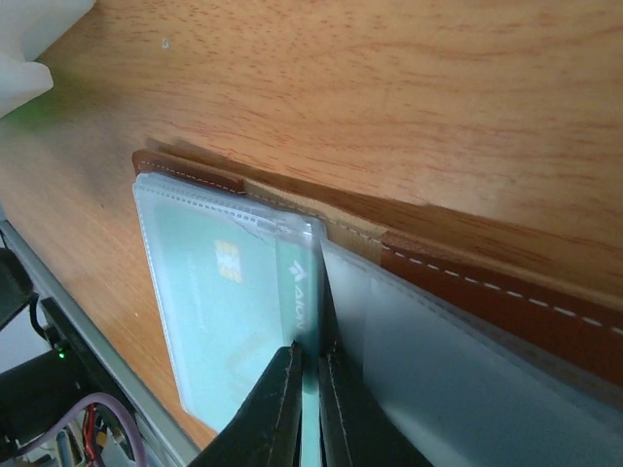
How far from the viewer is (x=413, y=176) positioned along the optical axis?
0.214 feet

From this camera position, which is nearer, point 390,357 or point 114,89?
point 390,357

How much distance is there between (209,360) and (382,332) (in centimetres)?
7.0

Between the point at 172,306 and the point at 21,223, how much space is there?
0.37 metres

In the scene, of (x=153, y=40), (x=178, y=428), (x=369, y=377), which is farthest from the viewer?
(x=178, y=428)

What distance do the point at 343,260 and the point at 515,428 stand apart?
0.04 metres

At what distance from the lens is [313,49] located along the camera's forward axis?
0.07m

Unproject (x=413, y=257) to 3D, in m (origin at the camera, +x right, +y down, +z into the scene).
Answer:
(0.019, 0.005, 0.070)

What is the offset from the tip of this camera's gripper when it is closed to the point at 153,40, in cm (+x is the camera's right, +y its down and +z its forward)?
(-4.5, -8.8, 1.3)

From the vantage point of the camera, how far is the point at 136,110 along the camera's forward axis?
0.13m

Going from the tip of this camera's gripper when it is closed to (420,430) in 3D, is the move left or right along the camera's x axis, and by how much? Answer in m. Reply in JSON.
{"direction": "right", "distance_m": 0.022}

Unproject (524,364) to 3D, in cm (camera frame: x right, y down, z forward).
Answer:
(3.4, 2.1, 6.0)

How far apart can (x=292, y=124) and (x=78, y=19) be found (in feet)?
0.33

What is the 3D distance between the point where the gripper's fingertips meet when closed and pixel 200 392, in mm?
65

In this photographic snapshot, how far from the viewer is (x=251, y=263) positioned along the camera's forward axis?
0.299ft

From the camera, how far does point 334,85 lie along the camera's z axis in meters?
0.07

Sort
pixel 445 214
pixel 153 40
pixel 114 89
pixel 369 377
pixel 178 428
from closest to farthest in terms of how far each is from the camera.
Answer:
1. pixel 445 214
2. pixel 369 377
3. pixel 153 40
4. pixel 114 89
5. pixel 178 428

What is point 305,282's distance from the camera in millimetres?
84

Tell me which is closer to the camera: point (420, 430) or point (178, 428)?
point (420, 430)

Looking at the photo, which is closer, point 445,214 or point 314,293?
point 445,214

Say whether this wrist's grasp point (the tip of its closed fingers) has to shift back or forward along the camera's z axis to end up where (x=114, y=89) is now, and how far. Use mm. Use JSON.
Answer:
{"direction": "forward", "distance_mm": 41}

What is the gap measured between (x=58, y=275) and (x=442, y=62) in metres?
0.38

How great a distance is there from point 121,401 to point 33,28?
0.907 feet

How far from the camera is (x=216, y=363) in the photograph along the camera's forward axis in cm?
12.2

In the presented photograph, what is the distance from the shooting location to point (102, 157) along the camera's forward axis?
6.56 inches

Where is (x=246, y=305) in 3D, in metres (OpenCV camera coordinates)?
(-0.016, 0.019, 0.099)

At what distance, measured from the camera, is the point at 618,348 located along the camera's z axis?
52mm
